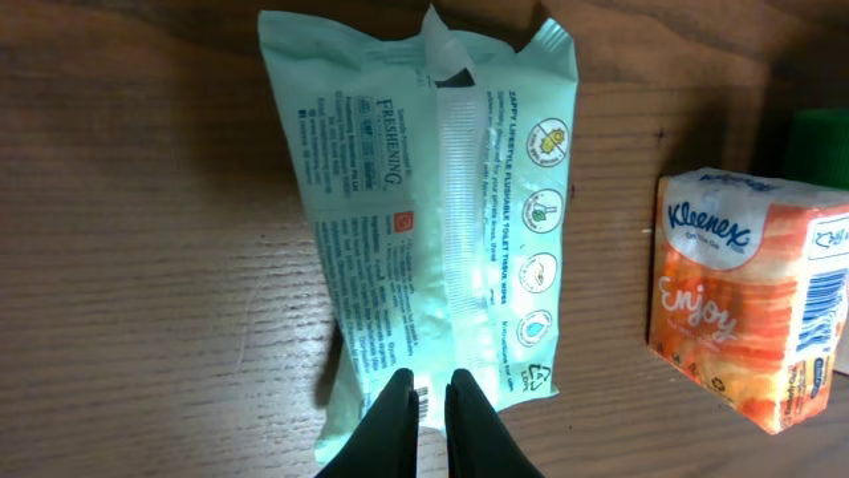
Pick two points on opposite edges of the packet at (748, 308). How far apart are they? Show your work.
True size ≈ 7.6 cm
Endpoints: (742, 413), (756, 177)
Size in pixels = √((756 − 742)² + (413 − 177)²) = 236 px
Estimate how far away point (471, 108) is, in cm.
10.3
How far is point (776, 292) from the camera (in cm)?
12.2
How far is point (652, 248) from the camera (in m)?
0.17
